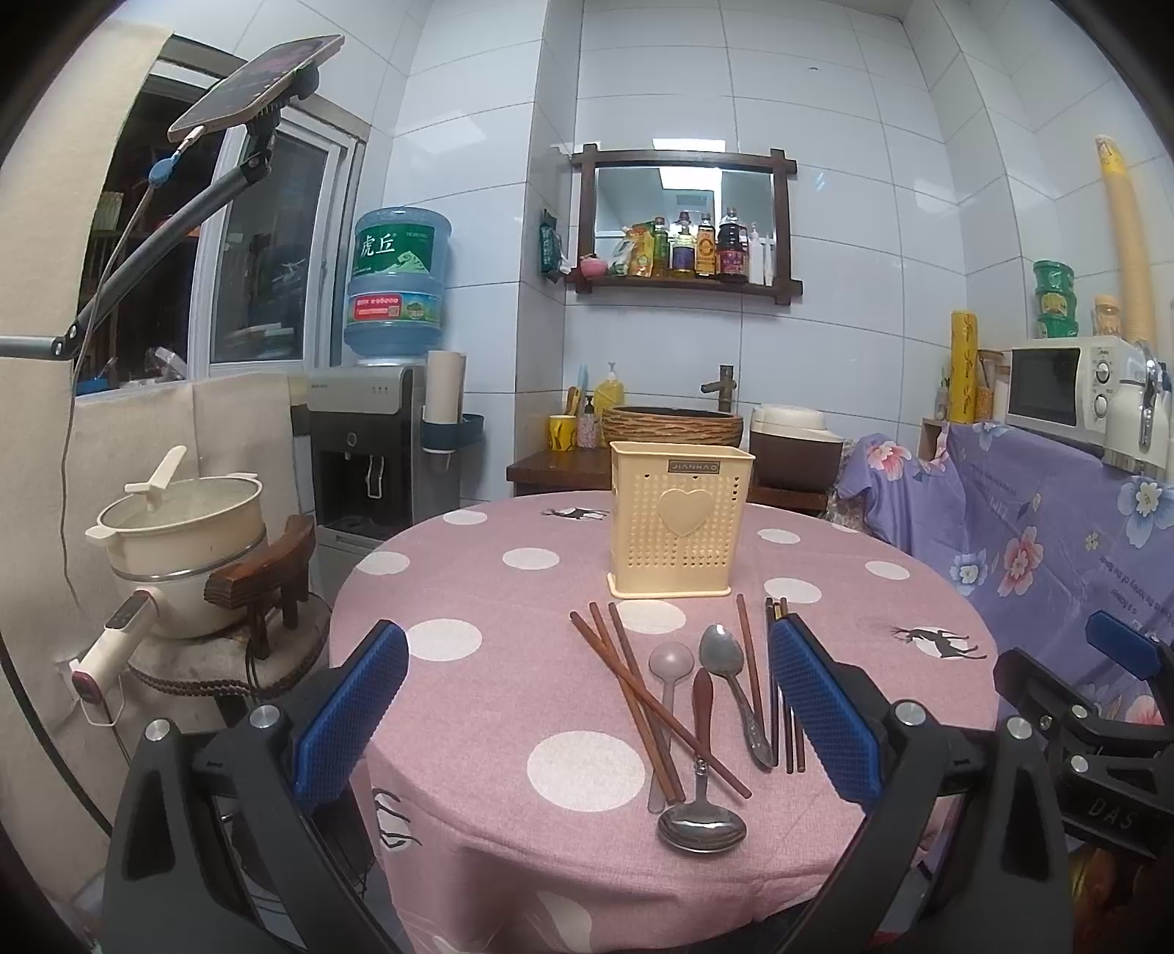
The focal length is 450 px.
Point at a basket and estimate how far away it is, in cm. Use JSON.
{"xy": [678, 529], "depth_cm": 44.4}
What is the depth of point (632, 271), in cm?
129.1
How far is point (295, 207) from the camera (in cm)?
84.6
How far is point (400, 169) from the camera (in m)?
1.061
